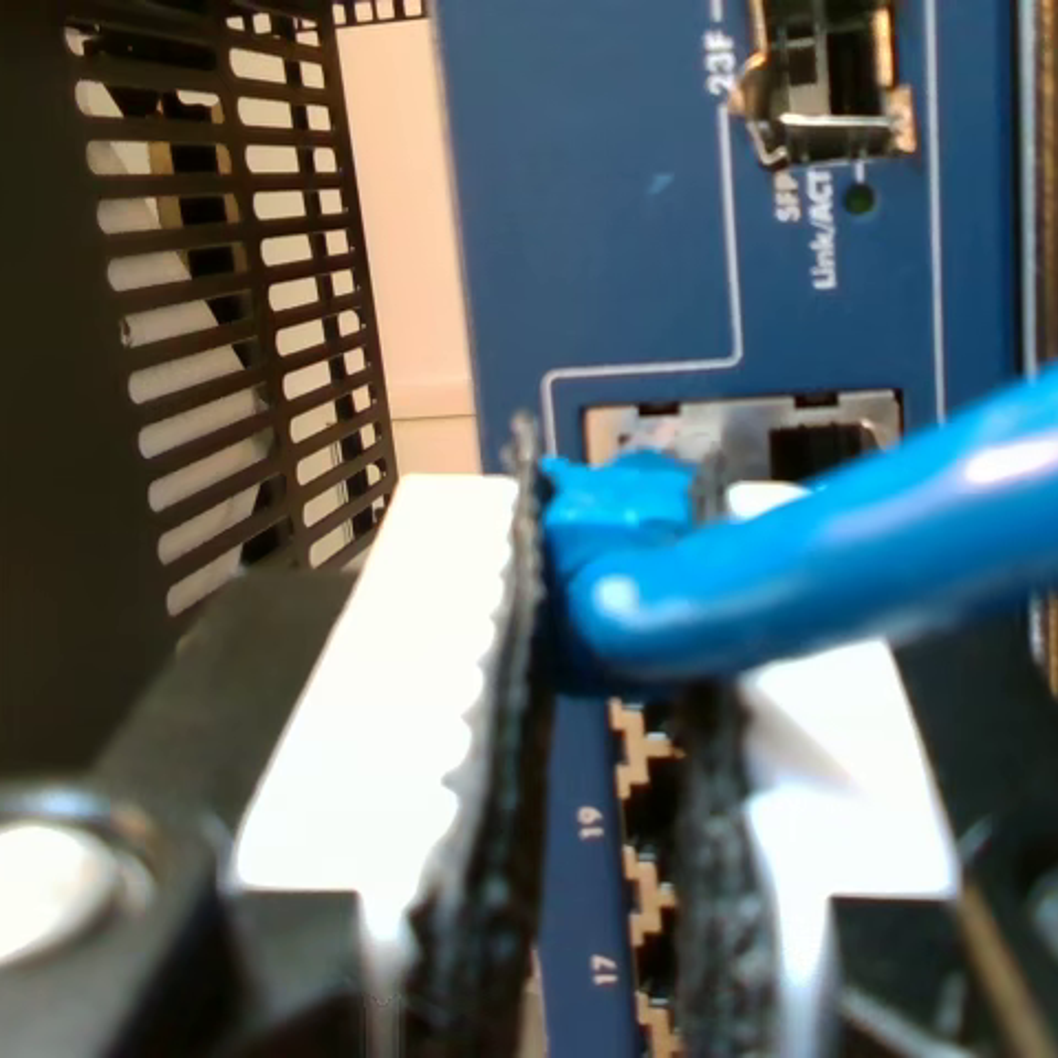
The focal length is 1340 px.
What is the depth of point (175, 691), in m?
0.079
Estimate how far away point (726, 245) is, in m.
0.105
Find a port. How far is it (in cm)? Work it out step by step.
Location: (823, 98)
Endpoints: (737, 87), (897, 71)
Apparent size = sqrt((897 - 737)^2 + (87 - 71)^2) = 161 px
Physical size ≈ 1.2 cm
Distance from the camera = focal length * physical size / apparent size = 1340 * 1.2 / 161 = 10.0 cm
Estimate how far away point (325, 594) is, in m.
0.089
